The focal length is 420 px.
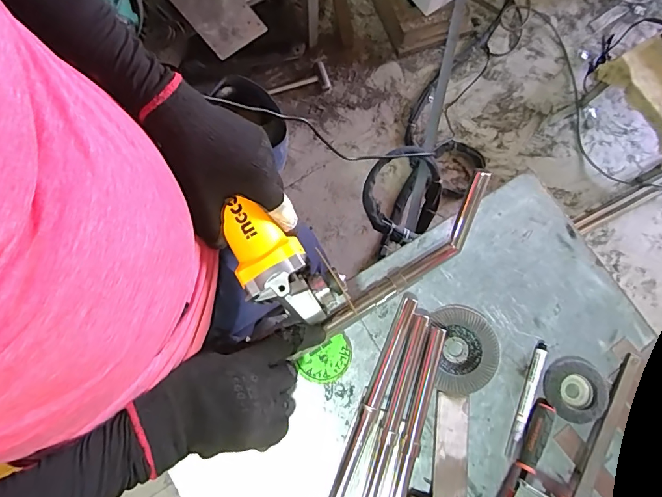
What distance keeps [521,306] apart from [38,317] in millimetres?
474

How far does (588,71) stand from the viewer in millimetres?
1521

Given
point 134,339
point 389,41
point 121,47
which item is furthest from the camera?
point 389,41

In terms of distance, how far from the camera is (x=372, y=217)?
91.0 cm

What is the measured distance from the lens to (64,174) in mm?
244

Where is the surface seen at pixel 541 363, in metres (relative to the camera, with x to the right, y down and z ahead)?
(0.240, 0.132, 0.478)

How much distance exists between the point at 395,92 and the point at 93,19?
1303mm

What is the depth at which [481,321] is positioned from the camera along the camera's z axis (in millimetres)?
482

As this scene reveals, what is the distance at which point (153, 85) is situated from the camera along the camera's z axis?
376mm

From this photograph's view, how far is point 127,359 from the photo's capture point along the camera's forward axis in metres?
0.315

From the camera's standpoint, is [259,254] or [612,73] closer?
[259,254]

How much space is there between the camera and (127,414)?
14.81 inches

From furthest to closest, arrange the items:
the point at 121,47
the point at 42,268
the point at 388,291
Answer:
the point at 388,291, the point at 121,47, the point at 42,268

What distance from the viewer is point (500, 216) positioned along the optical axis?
517mm

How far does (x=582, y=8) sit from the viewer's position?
1.618 m

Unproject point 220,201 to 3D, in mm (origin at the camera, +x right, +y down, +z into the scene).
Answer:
(-110, -47, 416)

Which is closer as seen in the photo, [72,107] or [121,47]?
[72,107]

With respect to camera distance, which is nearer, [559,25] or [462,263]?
[462,263]

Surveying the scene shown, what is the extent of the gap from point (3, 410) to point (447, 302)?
419 millimetres

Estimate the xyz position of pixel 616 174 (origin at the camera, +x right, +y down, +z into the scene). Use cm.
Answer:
(100.9, -26.3, 147.7)

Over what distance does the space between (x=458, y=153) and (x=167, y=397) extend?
1.324m

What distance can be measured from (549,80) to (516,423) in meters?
1.484

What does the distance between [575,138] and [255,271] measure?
1505 mm
